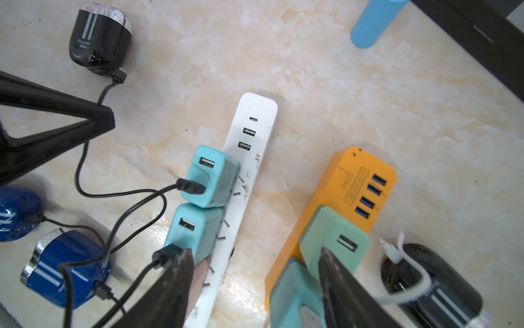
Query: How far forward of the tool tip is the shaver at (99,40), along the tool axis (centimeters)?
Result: 16.6 cm
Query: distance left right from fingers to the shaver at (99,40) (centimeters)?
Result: Left: 17.2 cm
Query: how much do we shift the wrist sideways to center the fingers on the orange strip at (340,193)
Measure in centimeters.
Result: Right: 7.5 cm
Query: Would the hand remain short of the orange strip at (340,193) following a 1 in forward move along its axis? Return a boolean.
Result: True
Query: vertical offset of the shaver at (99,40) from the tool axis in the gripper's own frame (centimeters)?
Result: Up: 10.5 cm
